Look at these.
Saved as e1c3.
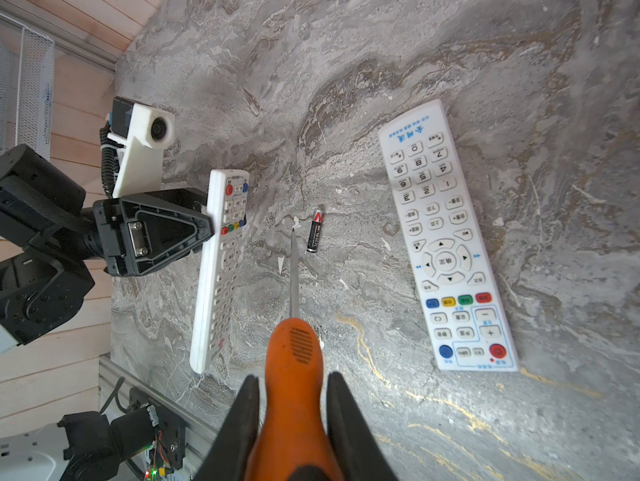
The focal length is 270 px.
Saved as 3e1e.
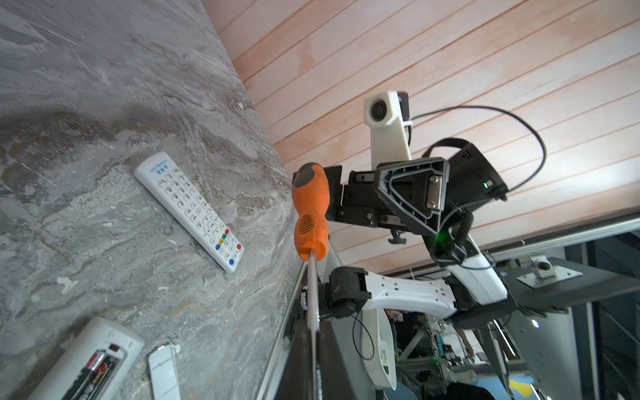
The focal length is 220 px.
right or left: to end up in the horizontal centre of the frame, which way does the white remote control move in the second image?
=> Right.
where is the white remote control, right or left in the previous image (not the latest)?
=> Left.
